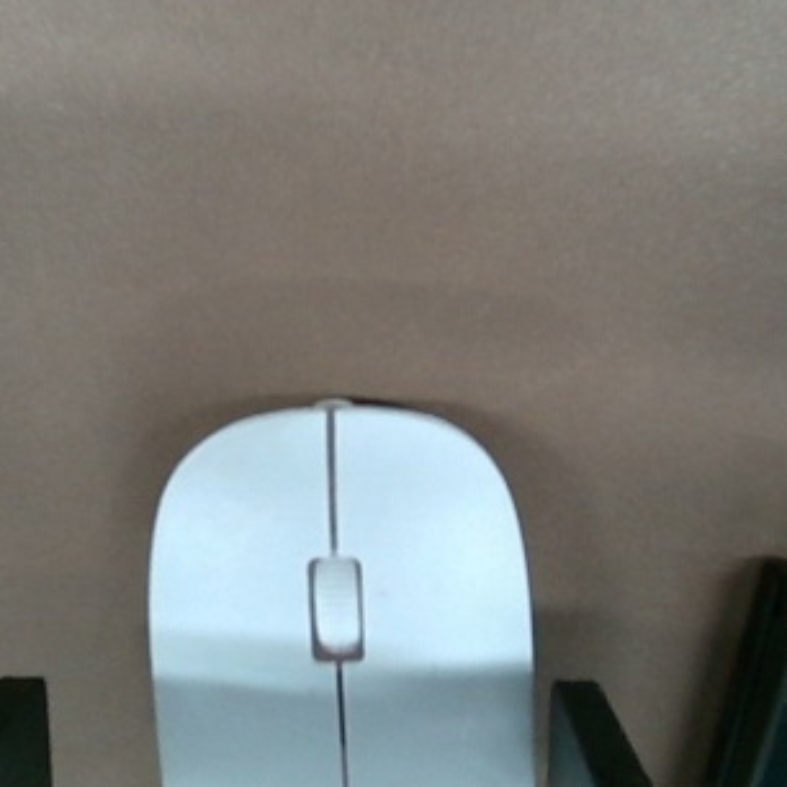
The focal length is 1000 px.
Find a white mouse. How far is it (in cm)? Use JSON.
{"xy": [343, 646], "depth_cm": 14.2}
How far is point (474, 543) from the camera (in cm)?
14.0
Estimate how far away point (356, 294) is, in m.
0.151
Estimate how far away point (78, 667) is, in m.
0.170
